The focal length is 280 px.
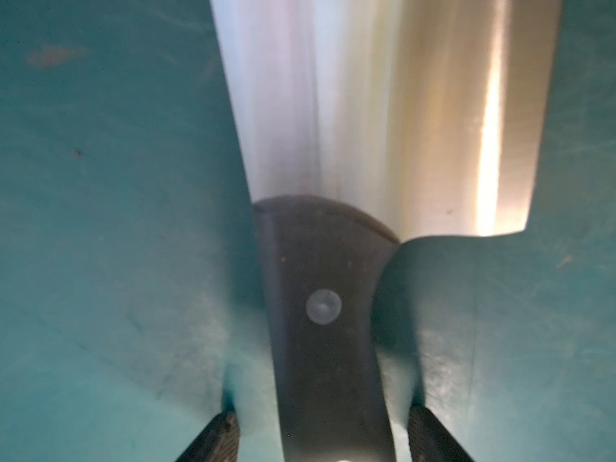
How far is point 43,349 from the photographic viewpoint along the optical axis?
9.4 centimetres

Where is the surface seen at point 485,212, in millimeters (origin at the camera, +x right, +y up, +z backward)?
(44, 4, -66)

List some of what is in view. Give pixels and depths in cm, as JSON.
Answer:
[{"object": "knife", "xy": [362, 115], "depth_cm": 6.1}, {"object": "green mat", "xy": [61, 245], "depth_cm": 8.3}]

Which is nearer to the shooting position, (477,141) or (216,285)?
(477,141)

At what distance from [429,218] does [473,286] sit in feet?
0.086

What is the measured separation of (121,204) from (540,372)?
0.134 meters

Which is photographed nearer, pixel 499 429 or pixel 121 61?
pixel 121 61

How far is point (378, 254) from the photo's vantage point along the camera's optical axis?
0.068m

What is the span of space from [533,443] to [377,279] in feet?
0.298

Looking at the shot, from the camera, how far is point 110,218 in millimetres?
79

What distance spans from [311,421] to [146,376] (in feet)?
0.196

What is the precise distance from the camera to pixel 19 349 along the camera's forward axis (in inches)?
3.75

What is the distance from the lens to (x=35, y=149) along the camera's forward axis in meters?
0.076

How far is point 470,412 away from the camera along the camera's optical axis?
3.53 inches

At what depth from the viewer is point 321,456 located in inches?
2.83

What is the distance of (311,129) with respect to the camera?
6.2 cm

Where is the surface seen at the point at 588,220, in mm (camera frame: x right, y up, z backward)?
(74, 3, -69)
